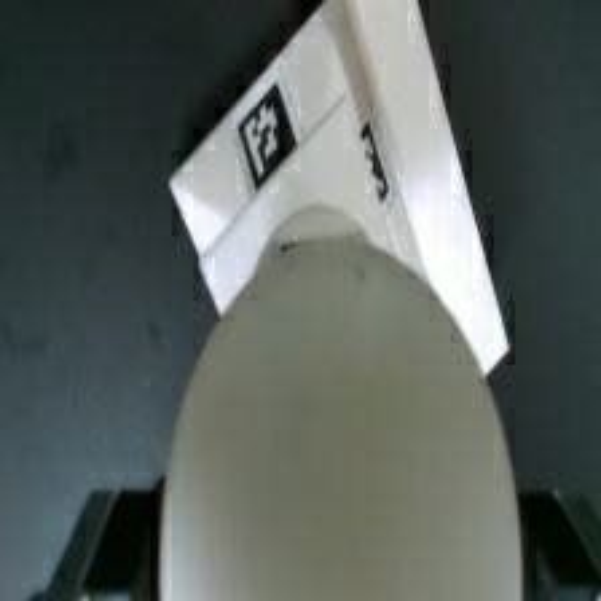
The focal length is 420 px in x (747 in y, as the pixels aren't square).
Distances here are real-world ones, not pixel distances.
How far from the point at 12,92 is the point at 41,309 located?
56mm

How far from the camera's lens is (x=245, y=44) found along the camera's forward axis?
186 millimetres

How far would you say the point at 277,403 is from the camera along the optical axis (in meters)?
0.066

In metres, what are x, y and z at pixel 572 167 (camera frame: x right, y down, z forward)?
(0.130, -0.035, 0.206)

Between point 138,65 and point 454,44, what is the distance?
140mm

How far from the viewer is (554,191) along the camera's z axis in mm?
208

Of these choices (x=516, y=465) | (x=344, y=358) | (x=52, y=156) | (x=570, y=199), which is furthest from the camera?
(x=516, y=465)

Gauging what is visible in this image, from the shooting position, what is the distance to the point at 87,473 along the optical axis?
217 mm

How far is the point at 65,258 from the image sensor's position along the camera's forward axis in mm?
197

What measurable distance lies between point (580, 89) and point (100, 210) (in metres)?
0.225

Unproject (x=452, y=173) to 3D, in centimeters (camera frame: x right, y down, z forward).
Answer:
(6.0, -2.8, 17.3)

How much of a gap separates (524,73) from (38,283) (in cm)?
23.2

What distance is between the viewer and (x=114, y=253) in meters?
0.198

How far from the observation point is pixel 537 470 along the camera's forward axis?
0.236 m

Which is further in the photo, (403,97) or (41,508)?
(41,508)

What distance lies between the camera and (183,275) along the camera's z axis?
0.202 metres

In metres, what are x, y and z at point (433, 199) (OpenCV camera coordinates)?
(0.053, -0.022, 0.175)

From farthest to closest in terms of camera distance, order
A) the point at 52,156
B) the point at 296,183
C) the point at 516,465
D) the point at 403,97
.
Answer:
the point at 516,465 → the point at 52,156 → the point at 403,97 → the point at 296,183

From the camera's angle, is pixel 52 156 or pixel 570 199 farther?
pixel 570 199

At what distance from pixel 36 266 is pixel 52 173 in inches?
1.06

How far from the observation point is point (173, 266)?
20.1 cm

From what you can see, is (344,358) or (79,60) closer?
(344,358)
